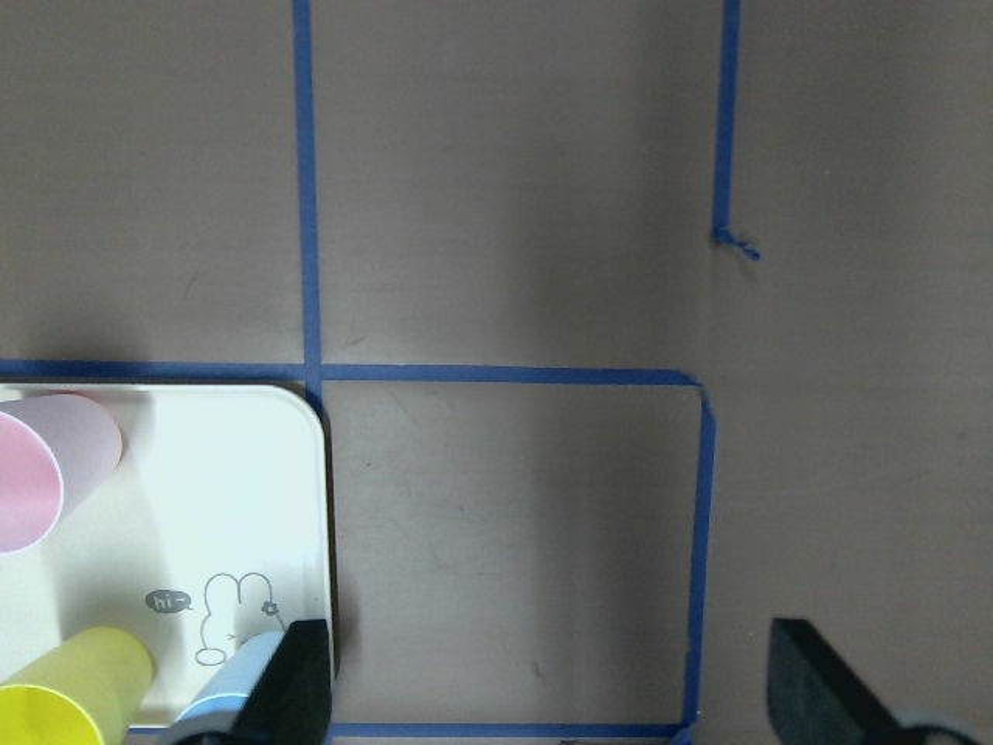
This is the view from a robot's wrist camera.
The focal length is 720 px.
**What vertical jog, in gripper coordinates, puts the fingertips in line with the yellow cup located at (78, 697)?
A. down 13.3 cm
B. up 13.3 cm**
A.

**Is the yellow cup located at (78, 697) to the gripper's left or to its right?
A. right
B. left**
B.

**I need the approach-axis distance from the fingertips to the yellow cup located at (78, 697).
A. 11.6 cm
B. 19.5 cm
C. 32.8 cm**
B.

